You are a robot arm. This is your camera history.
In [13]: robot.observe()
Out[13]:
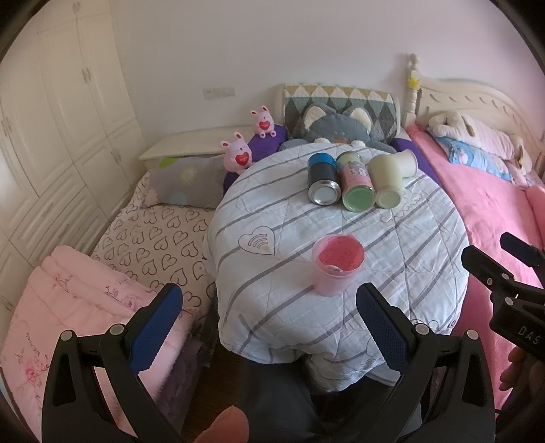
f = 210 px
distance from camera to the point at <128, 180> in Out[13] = 162 centimeters.
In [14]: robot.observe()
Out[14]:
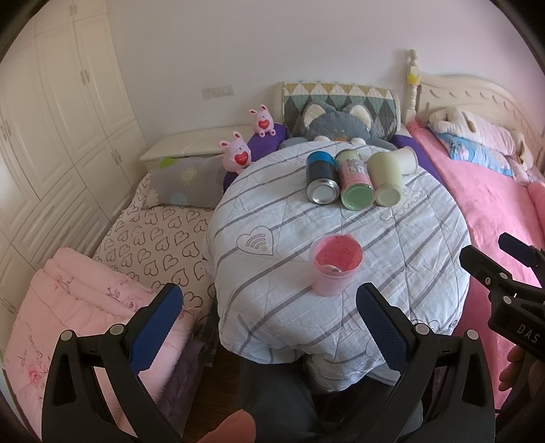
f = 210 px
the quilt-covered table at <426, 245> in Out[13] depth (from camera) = 30 centimeters.
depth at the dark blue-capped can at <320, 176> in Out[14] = 37 centimeters.
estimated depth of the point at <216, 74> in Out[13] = 117 centimeters.
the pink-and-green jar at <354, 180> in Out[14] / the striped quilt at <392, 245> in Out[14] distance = 13 centimeters.
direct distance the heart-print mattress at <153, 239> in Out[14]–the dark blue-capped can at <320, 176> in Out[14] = 97 centimeters.
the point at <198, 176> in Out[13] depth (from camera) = 109 centimeters.
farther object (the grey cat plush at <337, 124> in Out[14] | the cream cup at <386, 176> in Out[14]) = The grey cat plush.
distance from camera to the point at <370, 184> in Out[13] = 35 centimeters.
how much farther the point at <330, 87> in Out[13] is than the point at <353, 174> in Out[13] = 64 centimeters.
